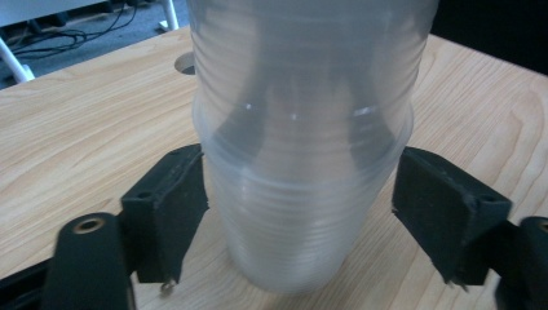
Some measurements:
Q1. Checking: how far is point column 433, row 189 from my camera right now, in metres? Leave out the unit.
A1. 0.082

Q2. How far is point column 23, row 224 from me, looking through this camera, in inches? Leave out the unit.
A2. 6.8

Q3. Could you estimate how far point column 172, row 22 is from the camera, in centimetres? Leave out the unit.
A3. 150.7

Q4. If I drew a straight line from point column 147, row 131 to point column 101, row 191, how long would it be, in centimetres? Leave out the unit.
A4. 6.2

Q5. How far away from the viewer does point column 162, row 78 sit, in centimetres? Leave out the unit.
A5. 28.0

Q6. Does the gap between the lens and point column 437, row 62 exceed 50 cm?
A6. No.

